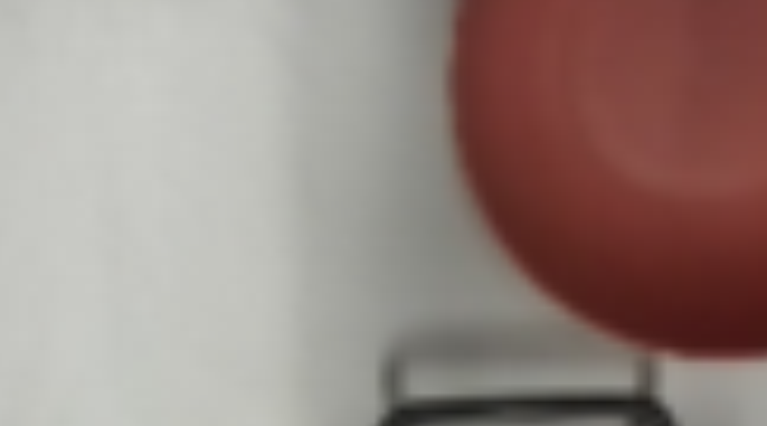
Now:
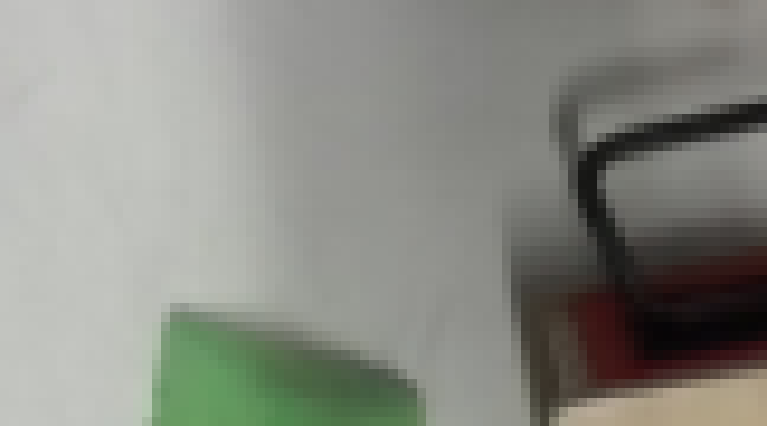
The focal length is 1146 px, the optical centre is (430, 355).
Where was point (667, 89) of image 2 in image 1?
[484, 358]
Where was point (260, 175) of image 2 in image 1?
[108, 372]
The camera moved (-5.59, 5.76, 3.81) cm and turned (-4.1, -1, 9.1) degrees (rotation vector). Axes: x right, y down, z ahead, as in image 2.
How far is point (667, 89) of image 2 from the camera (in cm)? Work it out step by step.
Match in image 1: (484, 358)
Lens distortion: small
Without the rotation = (484, 358) rotated by (4.1, 1, -9.1) degrees = (497, 266)
Disparity in y = 266 − 89 = 177 px
Pixels from centre = 266 − 355 = -89 px
Depth = (focal length × move down − pixels from centre × move ahead) / disparity = (1146 × 5.76 − (-89) × 3.81) / 177 = (6600.96 − (-339.09)) / 177 = 6940.05 / 177 = 39.2 cm
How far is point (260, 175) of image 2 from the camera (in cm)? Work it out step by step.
Match in image 1: (108, 372)
Lens distortion: small
Without the rotation = (108, 372) rotated by (4.1, 1, -9.1) degrees = (130, 339)
Disparity in y = 339 − 175 = 164 px
Pixels from centre = 339 − 355 = -16 px
Depth = (focal length × move down − pixels from centre × move ahead) / disparity = (1146 × 5.76 − (-16) × 3.81) / 164 = (6600.96 − (-60.96)) / 164 = 6661.92 / 164 = 40.6 cm
